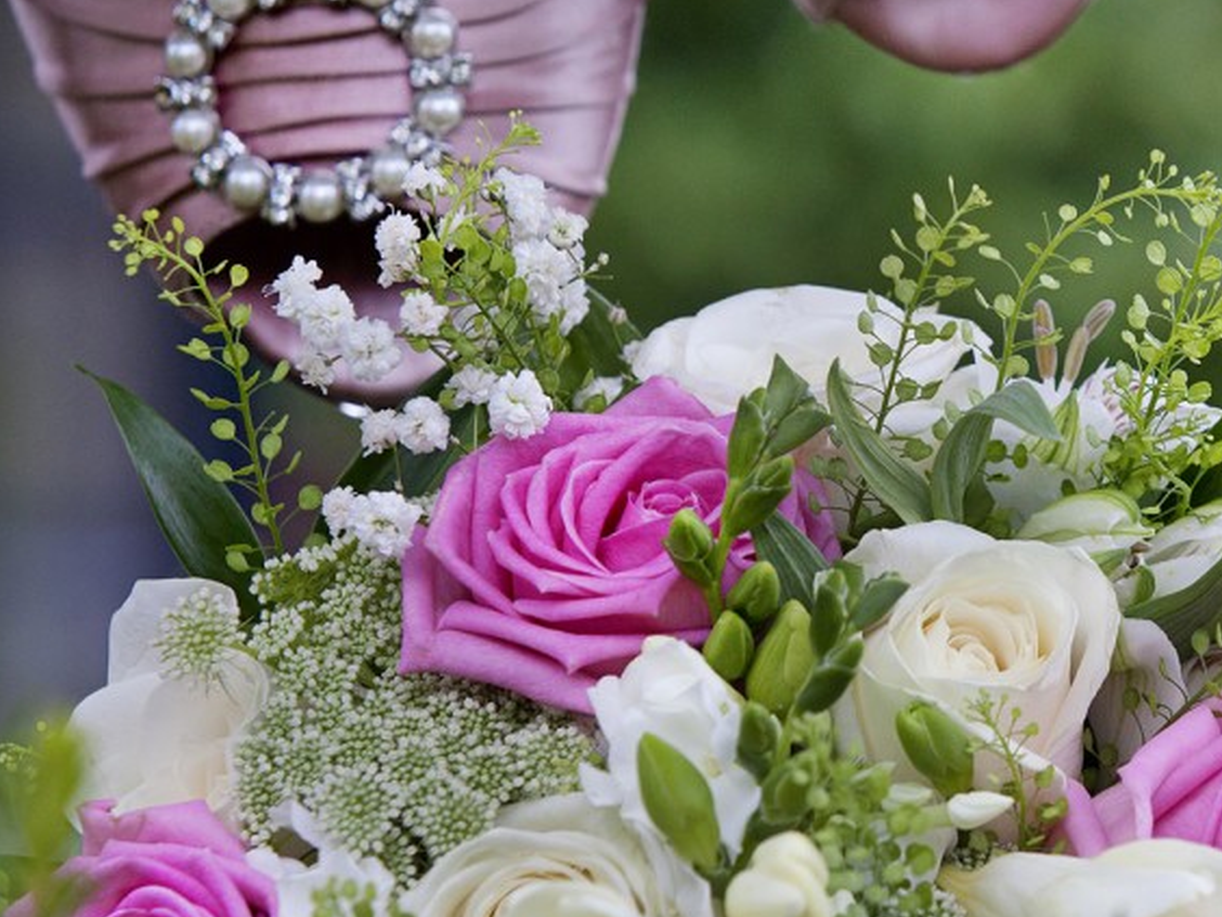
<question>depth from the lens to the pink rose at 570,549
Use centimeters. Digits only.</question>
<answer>45.9</answer>
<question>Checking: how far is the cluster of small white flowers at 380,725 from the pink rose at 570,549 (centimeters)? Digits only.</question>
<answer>3.3</answer>
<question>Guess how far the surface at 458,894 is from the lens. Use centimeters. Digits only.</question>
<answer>44.2</answer>
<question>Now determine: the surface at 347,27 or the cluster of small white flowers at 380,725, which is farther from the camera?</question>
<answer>surface at 347,27</answer>
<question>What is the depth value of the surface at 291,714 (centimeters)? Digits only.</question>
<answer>46.6</answer>
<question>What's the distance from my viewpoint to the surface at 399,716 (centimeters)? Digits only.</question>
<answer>46.0</answer>
